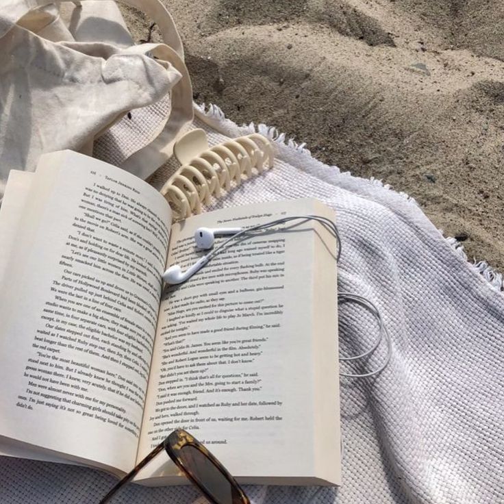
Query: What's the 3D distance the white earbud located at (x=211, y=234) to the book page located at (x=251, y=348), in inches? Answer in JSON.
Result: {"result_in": 3.7}
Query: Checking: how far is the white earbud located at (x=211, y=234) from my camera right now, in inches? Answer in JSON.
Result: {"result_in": 29.0}
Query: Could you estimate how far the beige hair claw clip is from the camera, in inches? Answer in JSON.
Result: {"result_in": 30.7}
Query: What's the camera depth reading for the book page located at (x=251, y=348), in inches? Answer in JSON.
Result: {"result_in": 27.3}
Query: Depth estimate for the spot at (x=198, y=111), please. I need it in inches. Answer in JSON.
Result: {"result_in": 33.5}
